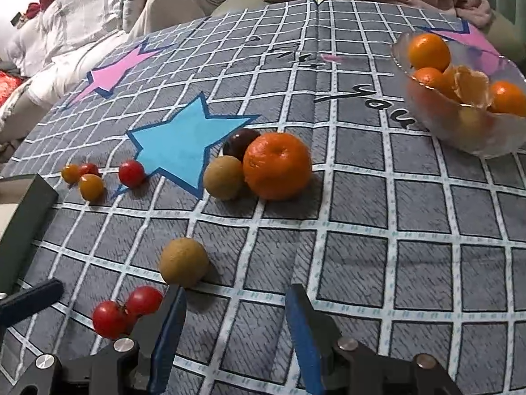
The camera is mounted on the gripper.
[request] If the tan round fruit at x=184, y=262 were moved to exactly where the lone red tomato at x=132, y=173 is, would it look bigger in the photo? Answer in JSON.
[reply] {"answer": "no"}
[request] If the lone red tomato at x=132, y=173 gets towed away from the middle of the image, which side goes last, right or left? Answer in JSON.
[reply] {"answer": "right"}
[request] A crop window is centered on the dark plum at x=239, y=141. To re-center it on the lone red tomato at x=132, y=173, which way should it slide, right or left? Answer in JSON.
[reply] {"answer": "left"}
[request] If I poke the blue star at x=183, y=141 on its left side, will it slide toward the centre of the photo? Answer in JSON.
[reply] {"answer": "yes"}
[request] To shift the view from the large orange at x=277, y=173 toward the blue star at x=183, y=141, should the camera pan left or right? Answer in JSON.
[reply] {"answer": "left"}
